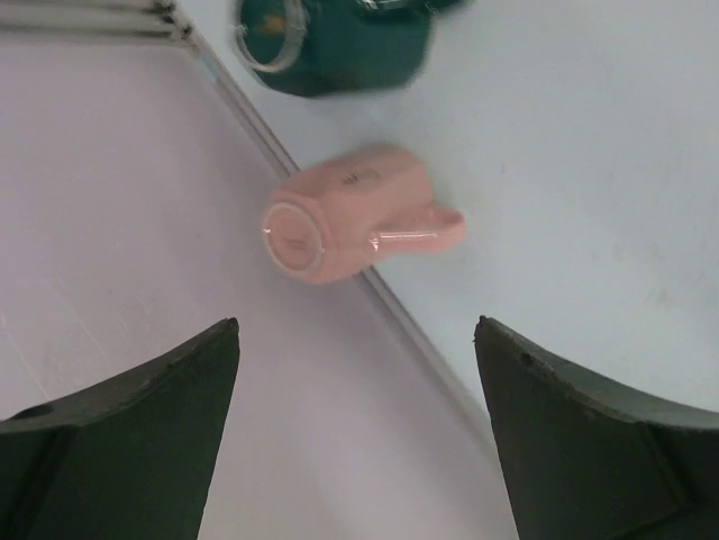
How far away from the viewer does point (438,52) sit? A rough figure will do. about 0.29 meters
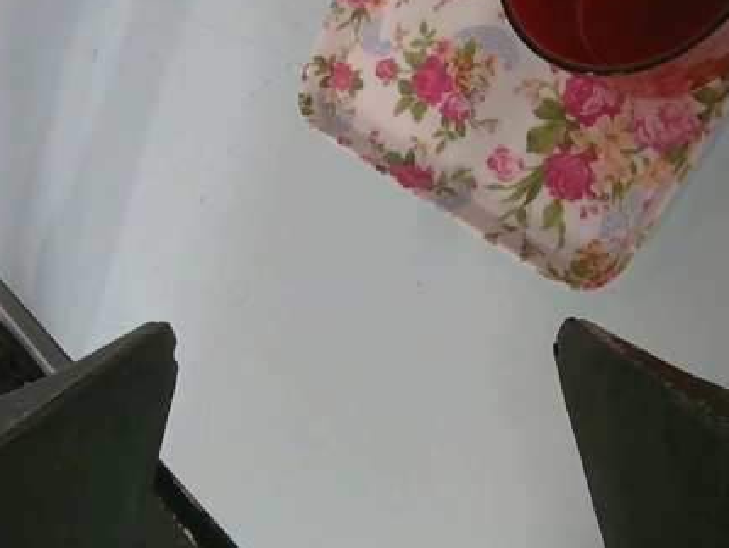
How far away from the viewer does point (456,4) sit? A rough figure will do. about 0.34 meters
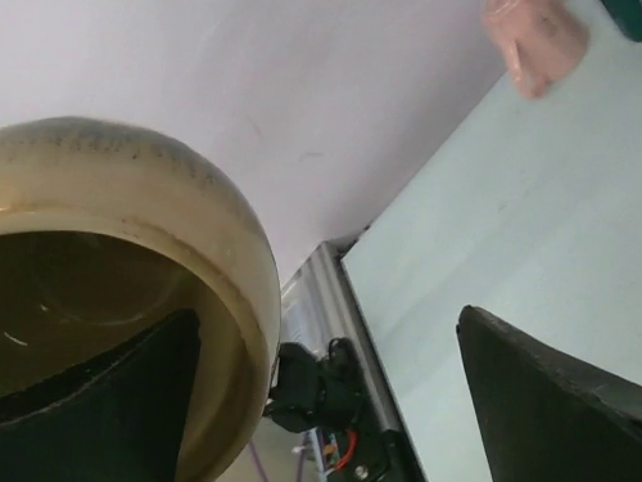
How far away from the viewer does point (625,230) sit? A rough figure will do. about 0.44 meters
